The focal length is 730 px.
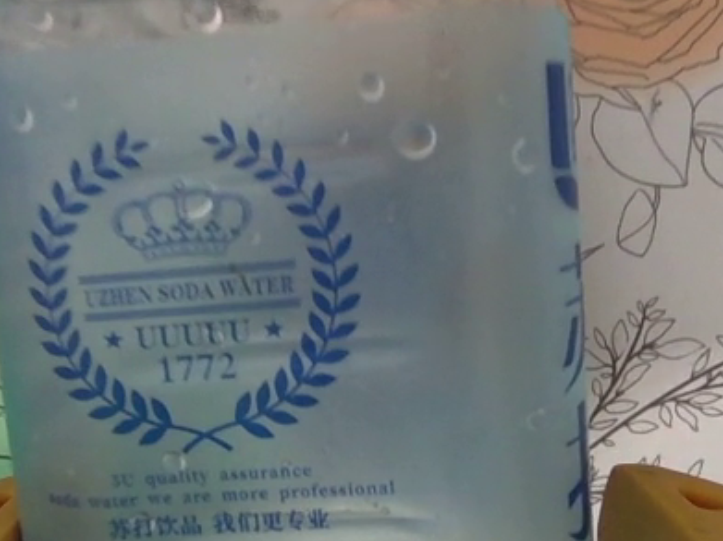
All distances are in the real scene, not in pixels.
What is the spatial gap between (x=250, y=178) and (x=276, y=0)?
0.050ft

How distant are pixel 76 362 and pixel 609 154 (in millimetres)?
83

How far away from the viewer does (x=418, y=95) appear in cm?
6.2

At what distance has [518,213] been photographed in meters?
0.065

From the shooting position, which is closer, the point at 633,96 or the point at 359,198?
the point at 359,198

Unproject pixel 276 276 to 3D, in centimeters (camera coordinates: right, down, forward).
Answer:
(-0.7, 0.0, 6.3)

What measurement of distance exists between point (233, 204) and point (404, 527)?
1.27 inches

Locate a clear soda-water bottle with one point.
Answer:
[285,263]

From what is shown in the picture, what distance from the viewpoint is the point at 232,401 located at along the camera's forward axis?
0.208ft

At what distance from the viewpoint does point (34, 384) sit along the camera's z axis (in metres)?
0.065

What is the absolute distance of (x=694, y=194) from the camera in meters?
0.112

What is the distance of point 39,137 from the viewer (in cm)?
6.2

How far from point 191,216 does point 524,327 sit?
1.23 inches

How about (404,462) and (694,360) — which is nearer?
(404,462)

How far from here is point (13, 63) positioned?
2.42 inches

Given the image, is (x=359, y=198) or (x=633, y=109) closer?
(x=359, y=198)

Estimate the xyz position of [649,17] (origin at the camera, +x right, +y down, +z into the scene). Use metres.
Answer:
(0.043, -0.038, 0.108)

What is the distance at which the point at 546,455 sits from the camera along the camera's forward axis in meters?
0.069
